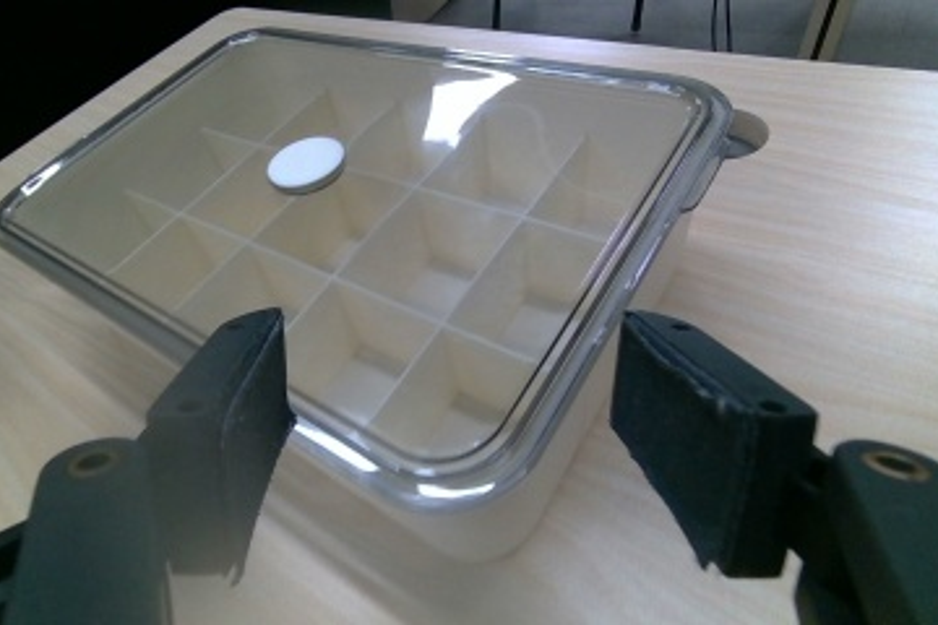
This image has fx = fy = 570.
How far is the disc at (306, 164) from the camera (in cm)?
24.0
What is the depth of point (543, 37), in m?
0.431
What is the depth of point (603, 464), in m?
0.217
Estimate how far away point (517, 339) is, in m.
0.260
